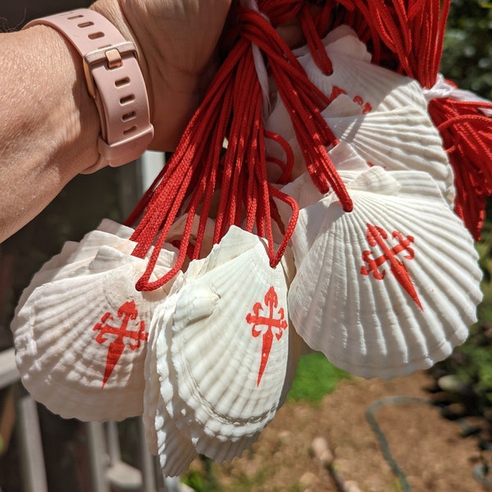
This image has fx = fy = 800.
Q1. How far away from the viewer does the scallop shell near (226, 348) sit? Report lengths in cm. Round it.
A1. Roughly 33 cm

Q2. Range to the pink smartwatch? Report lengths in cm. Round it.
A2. Roughly 35 cm

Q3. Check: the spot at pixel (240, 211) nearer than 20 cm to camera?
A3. No

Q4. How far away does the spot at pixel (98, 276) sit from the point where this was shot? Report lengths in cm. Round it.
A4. Roughly 34 cm

